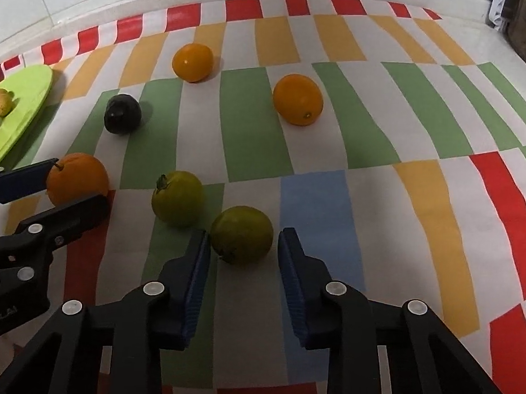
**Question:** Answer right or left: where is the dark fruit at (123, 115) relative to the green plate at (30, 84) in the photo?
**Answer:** right

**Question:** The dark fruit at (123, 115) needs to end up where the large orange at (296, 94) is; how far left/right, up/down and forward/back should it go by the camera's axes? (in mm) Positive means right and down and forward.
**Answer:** (116, -8, -14)

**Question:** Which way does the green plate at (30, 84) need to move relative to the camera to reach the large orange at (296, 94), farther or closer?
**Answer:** closer

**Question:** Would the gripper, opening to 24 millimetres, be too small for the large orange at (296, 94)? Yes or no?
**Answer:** Yes.

